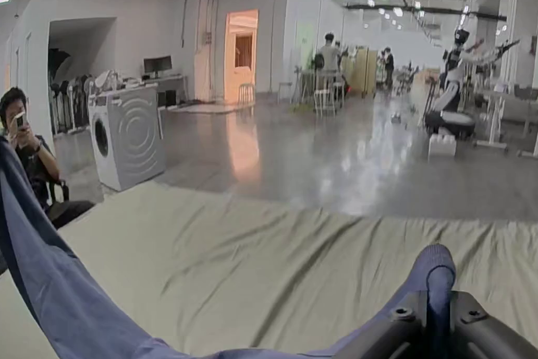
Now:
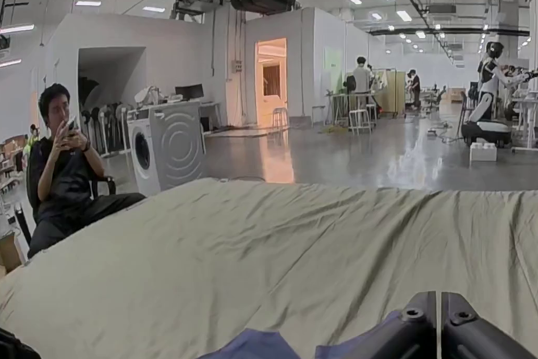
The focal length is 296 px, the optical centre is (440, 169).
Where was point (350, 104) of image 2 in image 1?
[317, 83]
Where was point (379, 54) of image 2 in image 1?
[355, 29]
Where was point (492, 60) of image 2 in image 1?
[458, 48]
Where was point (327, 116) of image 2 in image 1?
[294, 93]
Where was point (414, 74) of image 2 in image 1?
[388, 52]
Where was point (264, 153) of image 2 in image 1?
[230, 129]
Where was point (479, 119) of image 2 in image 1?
[444, 109]
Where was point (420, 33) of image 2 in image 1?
[397, 10]
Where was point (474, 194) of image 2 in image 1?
[395, 223]
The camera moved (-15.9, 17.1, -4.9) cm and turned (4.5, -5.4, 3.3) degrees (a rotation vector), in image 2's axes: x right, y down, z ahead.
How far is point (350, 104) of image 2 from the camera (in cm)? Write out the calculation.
In image 1: (317, 83)
Lens distortion: too large to triangulate
Depth by eye ≈ 607.9 cm
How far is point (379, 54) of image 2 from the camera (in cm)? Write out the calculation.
In image 1: (355, 29)
Lens distortion: too large to triangulate
Depth by eye ≈ 712.3 cm
